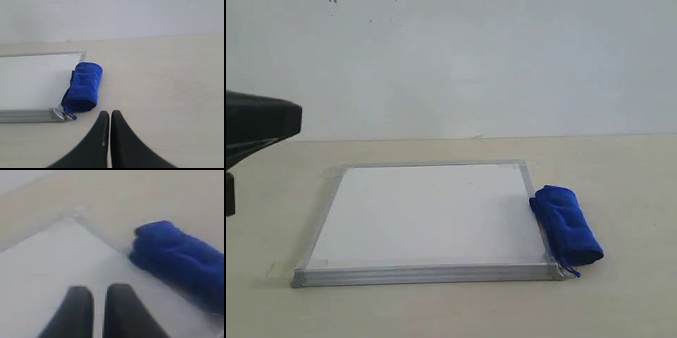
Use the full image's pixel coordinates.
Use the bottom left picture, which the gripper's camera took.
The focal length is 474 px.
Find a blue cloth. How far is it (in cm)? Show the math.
Pixel: (193, 263)
Edges: (186, 292), (213, 246)
Span in the image = √((213 - 186)² + (292 - 246)²) = 53 px
Real span ≈ 6.4 cm
Depth = focal length × real span / span in the image = 474 × 6.4 / 53 = 57.2 cm
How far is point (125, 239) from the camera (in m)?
0.65
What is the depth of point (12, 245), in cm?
65.4
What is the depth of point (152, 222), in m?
0.68
